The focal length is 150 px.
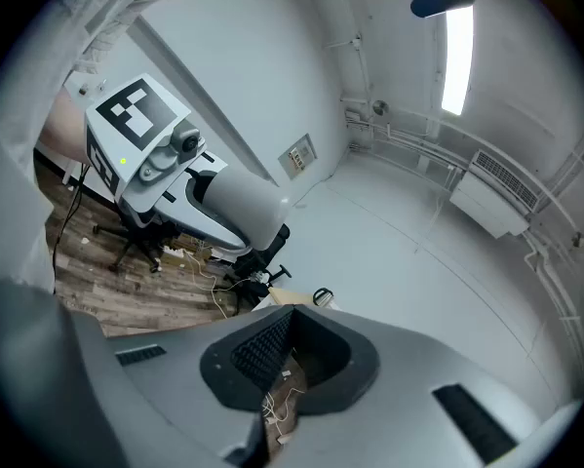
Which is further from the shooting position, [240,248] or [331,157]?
[331,157]

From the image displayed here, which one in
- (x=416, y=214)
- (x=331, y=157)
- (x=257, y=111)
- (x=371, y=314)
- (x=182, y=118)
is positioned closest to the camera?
(x=182, y=118)

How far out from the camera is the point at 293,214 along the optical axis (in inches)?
94.82

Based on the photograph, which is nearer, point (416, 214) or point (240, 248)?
point (240, 248)

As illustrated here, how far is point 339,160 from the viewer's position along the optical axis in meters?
2.371

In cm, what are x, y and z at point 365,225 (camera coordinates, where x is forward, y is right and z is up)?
(187.6, 99.5, 11.3)

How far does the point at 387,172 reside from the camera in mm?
2022

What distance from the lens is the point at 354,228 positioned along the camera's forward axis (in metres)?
1.921

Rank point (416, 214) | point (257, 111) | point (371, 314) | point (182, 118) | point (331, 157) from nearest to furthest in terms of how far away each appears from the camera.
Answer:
point (182, 118), point (257, 111), point (371, 314), point (416, 214), point (331, 157)

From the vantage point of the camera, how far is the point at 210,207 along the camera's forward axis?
6.02 inches

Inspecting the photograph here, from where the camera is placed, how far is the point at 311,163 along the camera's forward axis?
6.820ft

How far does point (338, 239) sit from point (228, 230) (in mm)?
1932

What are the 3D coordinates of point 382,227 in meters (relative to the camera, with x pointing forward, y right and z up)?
(1.767, 1.201, 0.084)

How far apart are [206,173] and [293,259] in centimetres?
199.2

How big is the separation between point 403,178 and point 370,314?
1995mm

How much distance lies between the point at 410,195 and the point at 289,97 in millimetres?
2036

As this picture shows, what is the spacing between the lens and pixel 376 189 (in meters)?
1.996

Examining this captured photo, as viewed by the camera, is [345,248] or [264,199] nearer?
[264,199]

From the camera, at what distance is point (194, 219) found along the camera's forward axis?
0.133 meters

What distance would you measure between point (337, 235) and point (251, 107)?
1.824m

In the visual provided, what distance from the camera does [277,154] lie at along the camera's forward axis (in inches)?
65.37

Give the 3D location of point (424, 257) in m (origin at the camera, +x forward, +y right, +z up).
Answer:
(1.410, 1.602, -0.289)

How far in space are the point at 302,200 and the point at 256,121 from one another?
1425 millimetres
